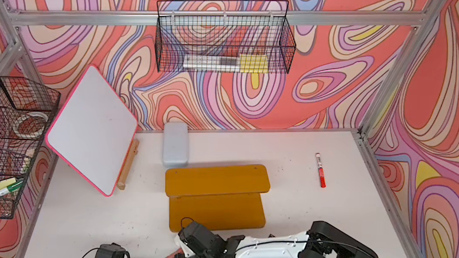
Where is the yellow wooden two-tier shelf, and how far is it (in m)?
(221, 197), 1.027 m
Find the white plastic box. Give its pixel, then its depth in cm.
(175, 133), 119.5 cm
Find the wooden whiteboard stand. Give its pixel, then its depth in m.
(133, 151), 1.090 m
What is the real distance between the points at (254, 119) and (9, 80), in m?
0.811
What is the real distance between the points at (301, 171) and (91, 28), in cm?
82.1
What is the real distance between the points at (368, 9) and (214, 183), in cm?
67.4
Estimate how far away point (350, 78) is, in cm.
108.8
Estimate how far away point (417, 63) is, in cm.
97.5
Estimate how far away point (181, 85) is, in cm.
111.0
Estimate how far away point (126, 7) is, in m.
0.908
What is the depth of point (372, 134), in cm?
123.5
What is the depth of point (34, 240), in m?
0.953
